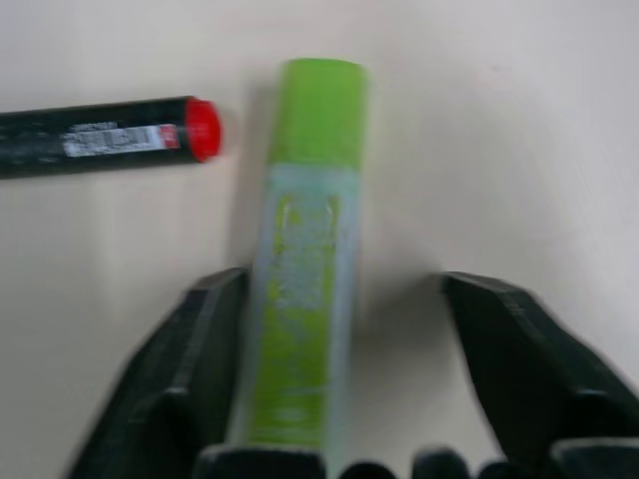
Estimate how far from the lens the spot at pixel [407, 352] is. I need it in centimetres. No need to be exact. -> 10cm
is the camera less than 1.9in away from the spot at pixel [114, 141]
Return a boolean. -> false
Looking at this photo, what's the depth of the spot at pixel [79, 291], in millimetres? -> 110mm
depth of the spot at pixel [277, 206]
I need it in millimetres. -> 97mm
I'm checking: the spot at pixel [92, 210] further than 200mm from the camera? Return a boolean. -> false
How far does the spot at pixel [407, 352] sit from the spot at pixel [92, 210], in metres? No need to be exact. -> 0.10m
